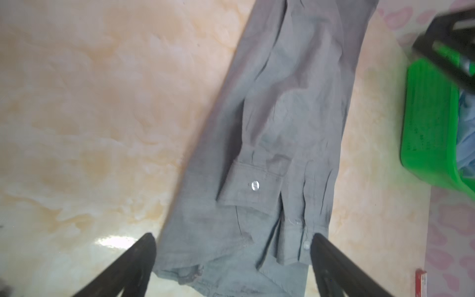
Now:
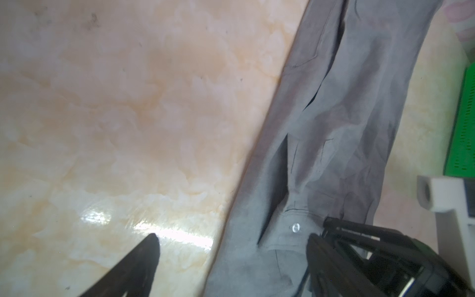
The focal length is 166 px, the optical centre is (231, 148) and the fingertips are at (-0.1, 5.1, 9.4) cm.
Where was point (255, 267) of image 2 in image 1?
[213, 220]
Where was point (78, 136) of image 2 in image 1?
[27, 71]
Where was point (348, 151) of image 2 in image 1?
[302, 118]
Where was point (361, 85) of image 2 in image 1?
[308, 58]
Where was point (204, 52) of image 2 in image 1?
[162, 16]
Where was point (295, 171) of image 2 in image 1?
[251, 128]
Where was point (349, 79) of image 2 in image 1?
[298, 55]
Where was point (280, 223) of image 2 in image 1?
[237, 175]
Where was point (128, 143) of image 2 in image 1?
[82, 85]
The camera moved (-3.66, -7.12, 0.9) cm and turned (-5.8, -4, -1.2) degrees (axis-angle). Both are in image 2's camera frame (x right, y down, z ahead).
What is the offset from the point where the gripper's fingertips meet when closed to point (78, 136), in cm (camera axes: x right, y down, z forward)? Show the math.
Same point in image 1: (27, 71)
Lens distortion: small
Corrected for the turn = (27, 71) rotated by (5.8, 4, 1.2) degrees = (46, 53)
Shift in y = 53 − 136 = -83 px
Pixels from centre = 53 − 148 = -95 px
Depth = (focal length × move down − pixels from centre × move ahead) ÷ shift = (166 × (-7.12) − (-95) × 0.9) ÷ (-83) = (-1181.92 − (-85.5)) ÷ (-83) = -1096.42 ÷ (-83) = 13.2 cm
Right of the camera = (x − centre x) × depth ÷ focal length = (78 − 231) × 13.2 ÷ 166 = -12.2 cm
Down from the camera = (y − centre y) × depth ÷ focal length = (136 − 148) × 13.2 ÷ 166 = -1.0 cm
From the fingertips = (right, down, depth) − fingertips = (-12.2, -1.0, 13.2) − (-0.1, 5.1, 9.4) = (-12.1, -6.1, 3.8) cm
If I closed now, would that point be between the fingertips? no
